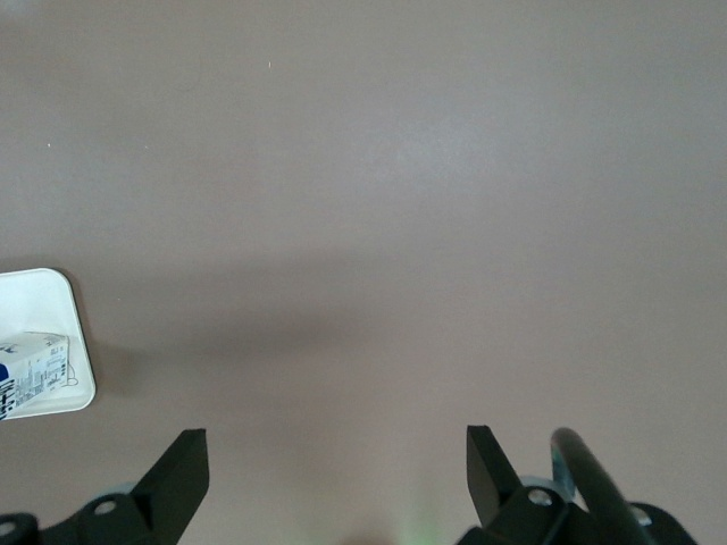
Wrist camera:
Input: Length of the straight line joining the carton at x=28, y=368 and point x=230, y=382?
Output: about 255 mm
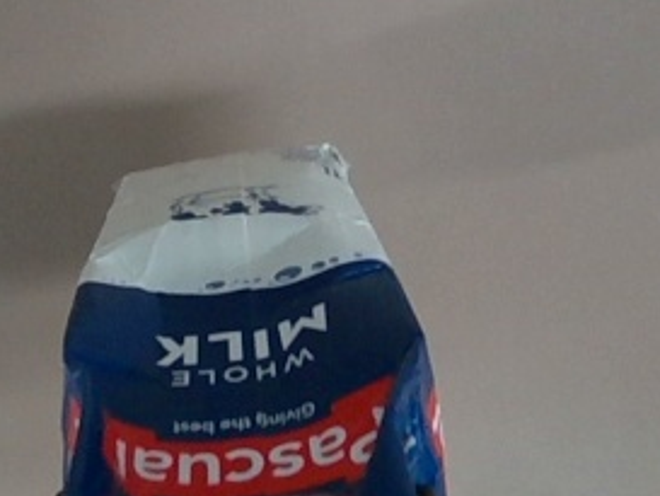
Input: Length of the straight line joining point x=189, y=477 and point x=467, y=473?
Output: about 456 mm
